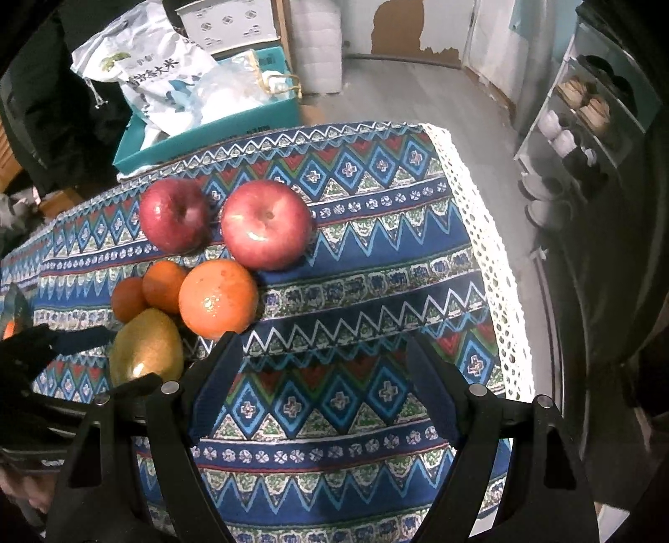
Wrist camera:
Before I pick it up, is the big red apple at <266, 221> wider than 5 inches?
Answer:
nope
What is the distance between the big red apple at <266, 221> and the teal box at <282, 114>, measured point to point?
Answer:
Close to 27.3 centimeters.
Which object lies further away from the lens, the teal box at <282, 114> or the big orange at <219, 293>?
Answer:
The teal box, by depth.
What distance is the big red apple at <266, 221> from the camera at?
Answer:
It's 17.4 centimeters away.
